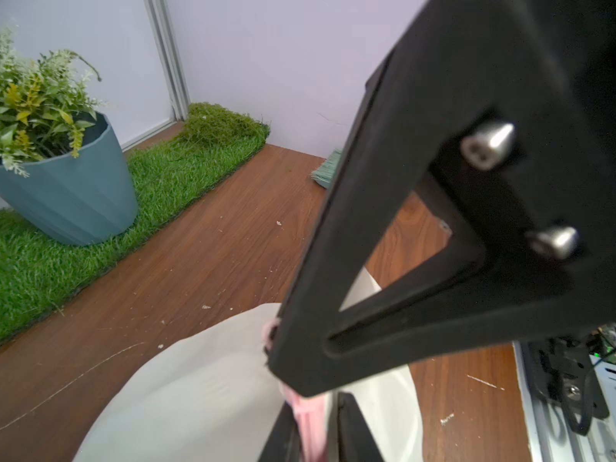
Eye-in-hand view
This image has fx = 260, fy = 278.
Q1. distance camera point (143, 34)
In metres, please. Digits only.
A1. 0.529

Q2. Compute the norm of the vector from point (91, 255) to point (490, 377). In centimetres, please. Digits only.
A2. 49.9

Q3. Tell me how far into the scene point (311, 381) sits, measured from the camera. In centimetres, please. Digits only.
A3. 6.3

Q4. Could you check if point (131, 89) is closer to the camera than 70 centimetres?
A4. yes

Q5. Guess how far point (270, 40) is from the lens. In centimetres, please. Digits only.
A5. 49.5

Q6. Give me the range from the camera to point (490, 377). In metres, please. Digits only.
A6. 0.271

